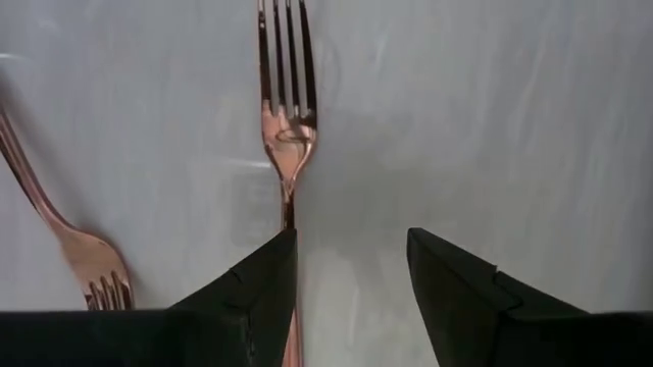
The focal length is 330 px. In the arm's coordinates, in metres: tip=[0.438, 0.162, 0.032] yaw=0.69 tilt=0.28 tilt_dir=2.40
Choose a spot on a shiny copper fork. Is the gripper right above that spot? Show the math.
Shiny copper fork: at (290, 149)
Going straight down, the gripper lands at: (356, 226)
Gap right in the image ~ -0.027 m
Gap up in the image ~ 0.033 m
Image right, in the arm's axes = (cos(yaw), sin(yaw)) = (cos(0.69), sin(0.69)) = (0.771, 0.637)
Image up, in the arm's axes = (-sin(yaw), cos(yaw)) = (-0.637, 0.771)
Move = gap right * image right + gap up * image up = -0.027 * (0.771, 0.637) + 0.033 * (-0.637, 0.771) = (-0.042, 0.008) m
Goal = tip + move = (0.438, 0.162) + (-0.042, 0.008) = (0.396, 0.170) m
Length of the move = sqrt((-0.042)**2 + 0.008**2) = 0.043 m
Lined up (within 0.02 m)? 0.043 >= 0.02, so no
